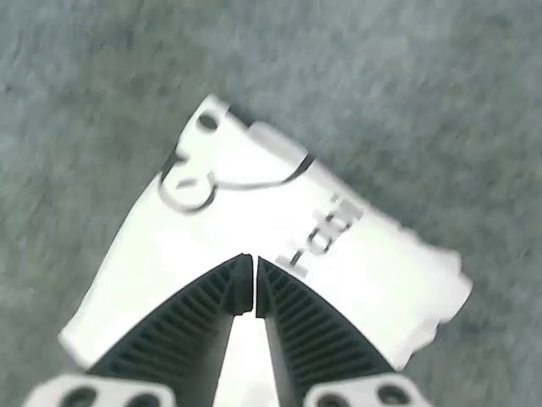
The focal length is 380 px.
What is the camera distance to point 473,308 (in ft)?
0.713

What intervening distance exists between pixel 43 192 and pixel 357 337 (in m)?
0.181

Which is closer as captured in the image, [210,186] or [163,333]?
[163,333]

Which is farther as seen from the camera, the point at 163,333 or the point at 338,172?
the point at 338,172

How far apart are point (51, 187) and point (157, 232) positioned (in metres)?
0.063

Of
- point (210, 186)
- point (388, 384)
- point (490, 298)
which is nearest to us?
point (388, 384)

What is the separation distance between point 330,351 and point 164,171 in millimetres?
130

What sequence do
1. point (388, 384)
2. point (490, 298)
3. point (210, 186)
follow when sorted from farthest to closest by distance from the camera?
point (490, 298), point (210, 186), point (388, 384)

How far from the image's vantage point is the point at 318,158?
7.90 inches

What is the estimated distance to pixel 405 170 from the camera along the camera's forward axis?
8.03 inches

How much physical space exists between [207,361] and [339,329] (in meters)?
0.033

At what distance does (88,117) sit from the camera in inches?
7.63

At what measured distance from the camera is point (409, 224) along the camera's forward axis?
20.9 centimetres

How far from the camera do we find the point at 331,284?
0.662ft

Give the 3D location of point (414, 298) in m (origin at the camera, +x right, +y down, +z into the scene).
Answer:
(0.072, 0.050, 0.203)

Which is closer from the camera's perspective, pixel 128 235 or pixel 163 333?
pixel 163 333

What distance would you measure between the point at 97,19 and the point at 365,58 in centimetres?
13.4

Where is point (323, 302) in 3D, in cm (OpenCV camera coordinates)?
(1.2, 2.7, 10.6)

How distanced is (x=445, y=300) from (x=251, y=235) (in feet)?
0.358

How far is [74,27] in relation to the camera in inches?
7.38

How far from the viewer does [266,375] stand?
209mm

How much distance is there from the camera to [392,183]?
20.5 centimetres

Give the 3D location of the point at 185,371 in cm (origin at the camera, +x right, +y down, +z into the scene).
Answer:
(-2.0, 3.6, 8.2)
